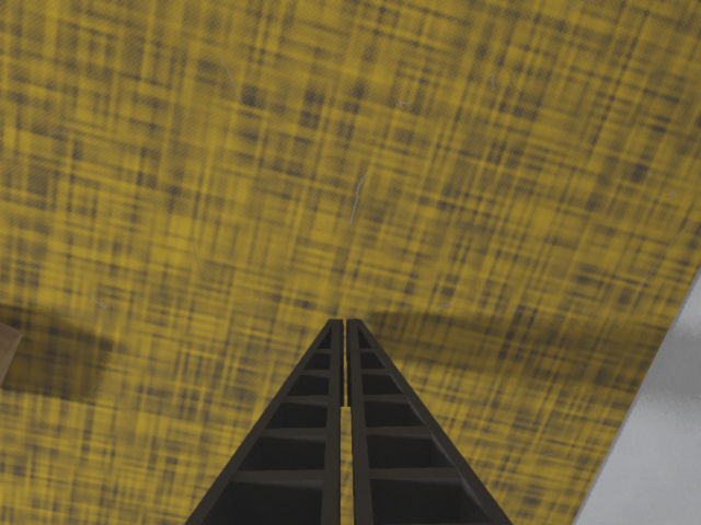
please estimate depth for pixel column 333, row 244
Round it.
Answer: 15 cm
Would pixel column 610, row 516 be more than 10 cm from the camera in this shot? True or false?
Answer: true
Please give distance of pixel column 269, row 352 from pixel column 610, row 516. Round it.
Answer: 15 cm
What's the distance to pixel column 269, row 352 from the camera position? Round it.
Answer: 16 cm
